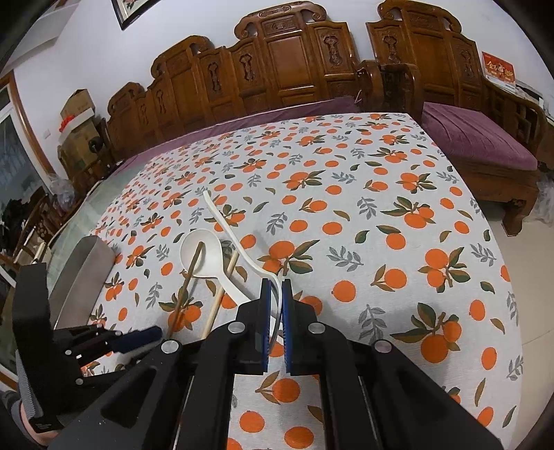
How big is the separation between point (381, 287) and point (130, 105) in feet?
6.576

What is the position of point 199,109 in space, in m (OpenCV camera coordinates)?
(-0.488, -0.802, 1.144)

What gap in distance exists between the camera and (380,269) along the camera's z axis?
0.180m

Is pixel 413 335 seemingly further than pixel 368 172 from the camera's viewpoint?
No

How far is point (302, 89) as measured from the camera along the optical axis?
0.939m

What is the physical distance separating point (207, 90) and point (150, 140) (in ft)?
2.180

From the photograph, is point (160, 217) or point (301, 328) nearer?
point (301, 328)

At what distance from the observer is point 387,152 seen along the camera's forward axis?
0.996 feet

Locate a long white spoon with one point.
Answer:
(229, 228)

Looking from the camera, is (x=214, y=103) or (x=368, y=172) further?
(x=214, y=103)

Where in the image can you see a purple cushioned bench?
(478, 149)

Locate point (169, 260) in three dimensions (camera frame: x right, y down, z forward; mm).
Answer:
(-145, 37, 265)

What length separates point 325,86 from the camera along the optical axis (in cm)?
89.3

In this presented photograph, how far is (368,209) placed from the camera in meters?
0.232

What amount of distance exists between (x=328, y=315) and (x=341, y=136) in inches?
13.70

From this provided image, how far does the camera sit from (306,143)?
0.389m

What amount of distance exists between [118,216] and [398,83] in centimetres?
94.6

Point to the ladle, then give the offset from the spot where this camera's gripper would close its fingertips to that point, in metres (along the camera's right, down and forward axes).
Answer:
(204, 253), offset (-0.082, -0.014, 0.106)

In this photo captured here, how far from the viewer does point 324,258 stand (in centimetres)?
20.6

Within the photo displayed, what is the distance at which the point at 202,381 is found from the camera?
5.0cm
